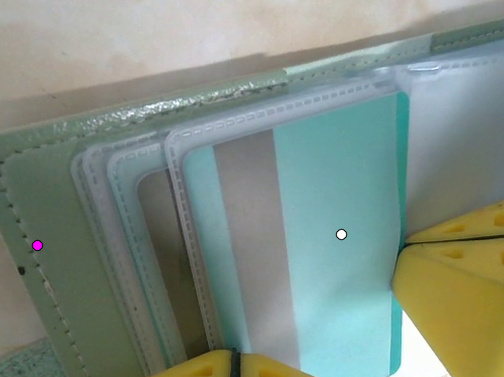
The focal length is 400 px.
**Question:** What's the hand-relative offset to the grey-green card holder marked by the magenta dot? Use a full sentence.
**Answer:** The fingertips will meet the grey-green card holder marked by the magenta dot after a gripper-frame move of 3.5 cm to the left, 3.8 cm up and 0.7 cm back.

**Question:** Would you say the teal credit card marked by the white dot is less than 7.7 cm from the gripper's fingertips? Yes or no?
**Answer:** yes

